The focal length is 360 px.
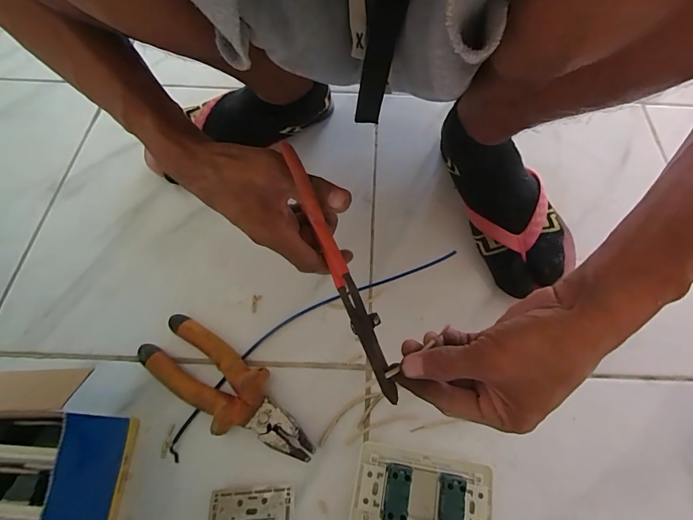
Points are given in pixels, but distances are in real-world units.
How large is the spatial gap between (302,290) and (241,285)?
69 millimetres

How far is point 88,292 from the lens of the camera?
41.8 centimetres

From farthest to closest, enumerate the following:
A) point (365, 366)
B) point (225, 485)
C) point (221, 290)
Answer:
point (221, 290)
point (365, 366)
point (225, 485)

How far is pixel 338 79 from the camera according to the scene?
0.38 metres

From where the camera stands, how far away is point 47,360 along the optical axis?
384mm

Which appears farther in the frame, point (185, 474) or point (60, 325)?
point (60, 325)

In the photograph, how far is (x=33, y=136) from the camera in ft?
1.67

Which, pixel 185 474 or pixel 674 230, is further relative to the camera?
pixel 185 474

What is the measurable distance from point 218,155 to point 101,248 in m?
0.26

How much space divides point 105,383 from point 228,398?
0.431 feet

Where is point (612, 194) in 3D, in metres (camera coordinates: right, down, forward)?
(0.357, -0.088, 0.462)

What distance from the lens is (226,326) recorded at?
39.6 centimetres

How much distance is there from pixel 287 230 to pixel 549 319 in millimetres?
194

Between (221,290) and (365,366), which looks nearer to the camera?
(365,366)

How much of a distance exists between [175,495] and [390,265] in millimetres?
291

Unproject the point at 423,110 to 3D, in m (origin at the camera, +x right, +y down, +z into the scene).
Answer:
(0.112, -0.215, 0.512)

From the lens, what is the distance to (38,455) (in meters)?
0.30

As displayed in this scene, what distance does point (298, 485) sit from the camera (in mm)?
328

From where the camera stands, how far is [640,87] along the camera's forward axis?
0.568ft

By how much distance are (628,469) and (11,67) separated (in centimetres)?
96.9

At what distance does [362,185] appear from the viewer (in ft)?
1.56

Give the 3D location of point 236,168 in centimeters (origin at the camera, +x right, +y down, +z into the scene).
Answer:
(-7.8, -6.6, 26.5)

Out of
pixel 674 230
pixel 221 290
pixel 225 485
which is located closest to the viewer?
pixel 674 230
